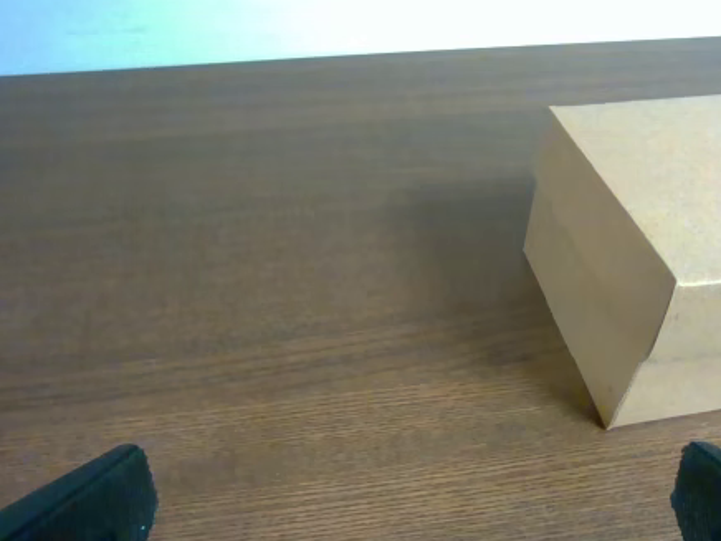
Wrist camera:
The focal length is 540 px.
Compare the depth of the spot at x=111, y=63 and the spot at x=444, y=515. Which is farther? -> The spot at x=111, y=63
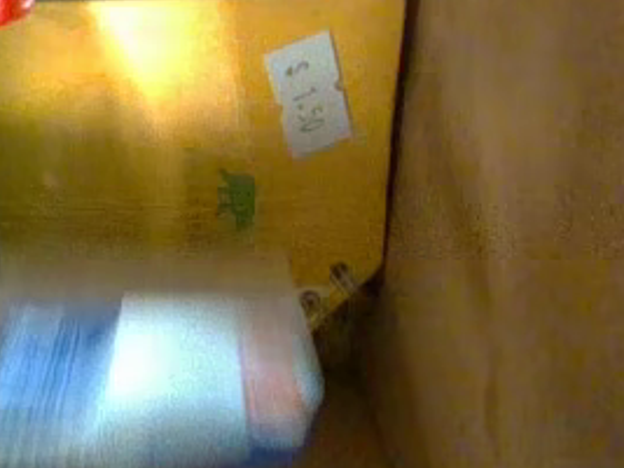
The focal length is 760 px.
Compare the depth of the spot at x=10, y=5 and the spot at x=382, y=111. Which is farther? -> The spot at x=382, y=111
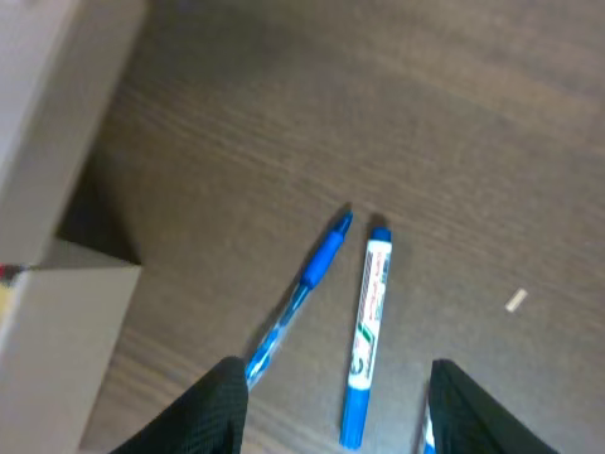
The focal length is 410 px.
Compare the depth of the spot at x=11, y=376 and the spot at x=393, y=357. Which is farther? -> The spot at x=393, y=357
